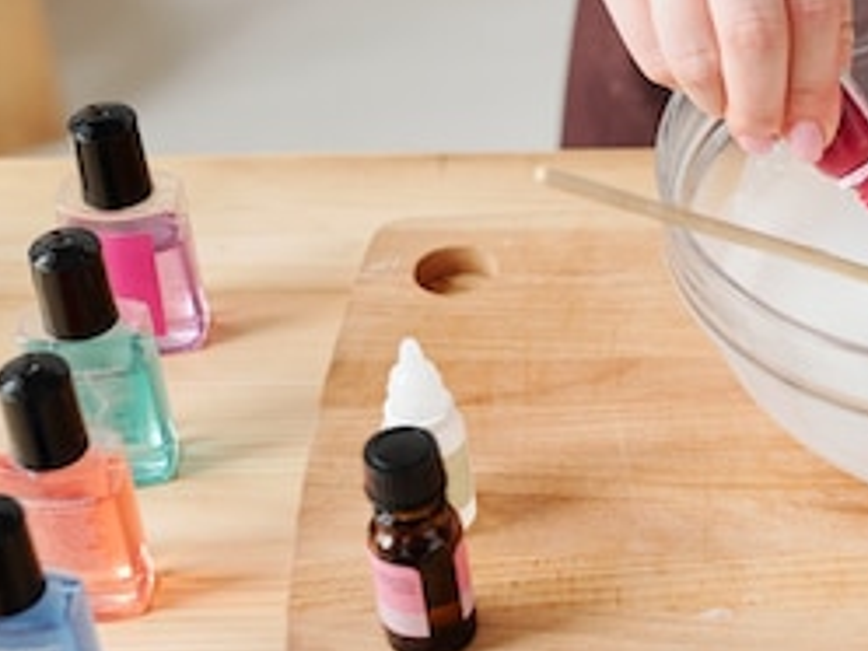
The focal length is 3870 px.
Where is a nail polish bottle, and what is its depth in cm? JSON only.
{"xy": [22, 645], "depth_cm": 105.6}
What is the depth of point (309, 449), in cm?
118.1
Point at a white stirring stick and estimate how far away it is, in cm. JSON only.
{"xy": [719, 229], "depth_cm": 112.0}
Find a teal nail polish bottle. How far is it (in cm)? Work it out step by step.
Position in the image: (103, 351)
Edge pixels: (43, 232), (166, 481)
Span in the image = √((166 - 43)² + (481 - 232)²) = 278 px
Physical span ≈ 8.3 cm
Distance = focal length · physical span / span in the image = 3870 · 8.3 / 278 = 115.5 cm
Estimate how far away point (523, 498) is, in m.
1.16
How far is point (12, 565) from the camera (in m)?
1.05
